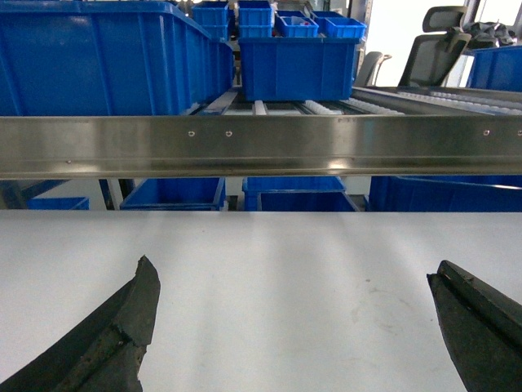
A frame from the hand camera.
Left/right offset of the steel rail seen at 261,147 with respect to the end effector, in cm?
left 1.8 centimeters
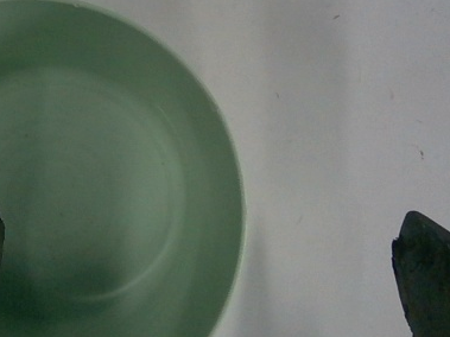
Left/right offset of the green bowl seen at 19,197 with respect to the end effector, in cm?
left 5.8 centimeters
